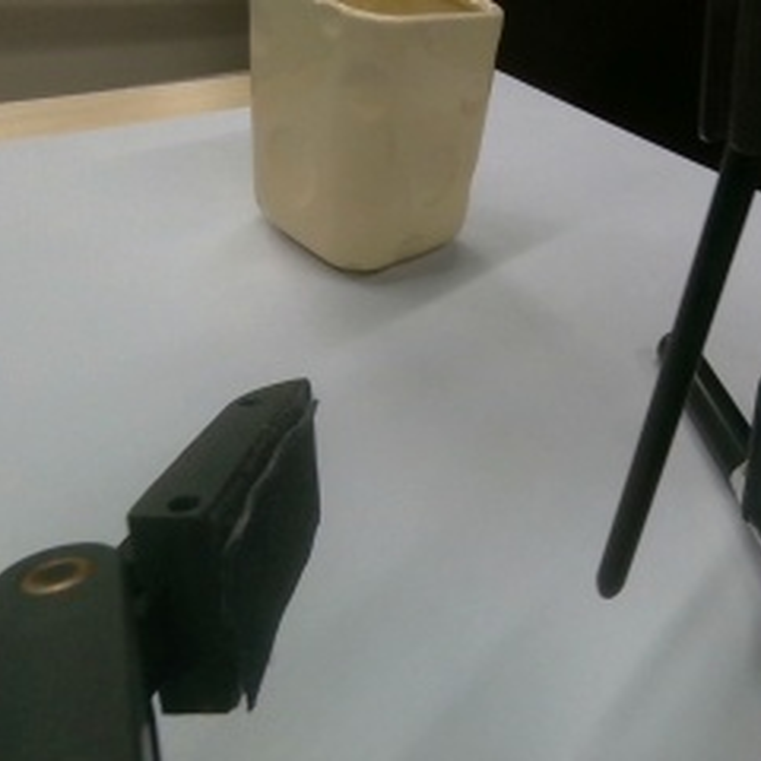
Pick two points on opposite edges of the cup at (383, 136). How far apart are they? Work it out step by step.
True size ≈ 9.5 cm
Endpoints: (255, 136), (480, 136)
Size in pixels = 480 - 255 = 225 px
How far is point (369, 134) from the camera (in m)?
0.260
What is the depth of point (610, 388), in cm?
28.0
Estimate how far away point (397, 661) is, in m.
0.178
